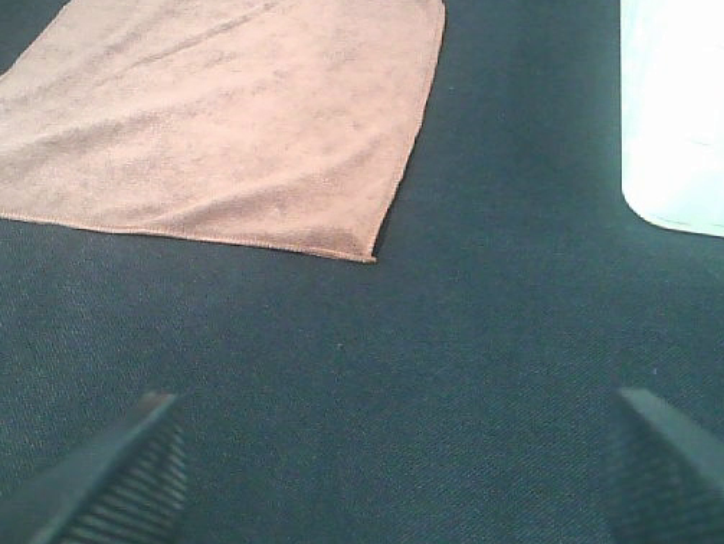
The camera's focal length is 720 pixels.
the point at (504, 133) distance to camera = 529 mm
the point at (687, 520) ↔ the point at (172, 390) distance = 348 mm
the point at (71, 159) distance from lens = 531 mm
